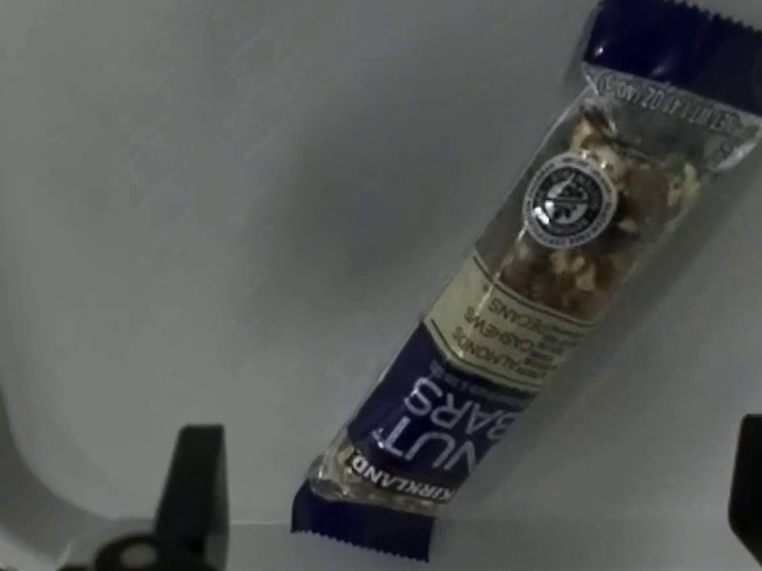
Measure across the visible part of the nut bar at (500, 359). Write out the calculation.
Real span: about 16.1 cm
Endpoints: (381, 552), (716, 13)
Span in the image = sqrt((716 - 381)^2 + (552 - 13)^2) = 635 px
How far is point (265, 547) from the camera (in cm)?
28.2
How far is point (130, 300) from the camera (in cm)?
23.3
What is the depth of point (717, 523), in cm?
28.8
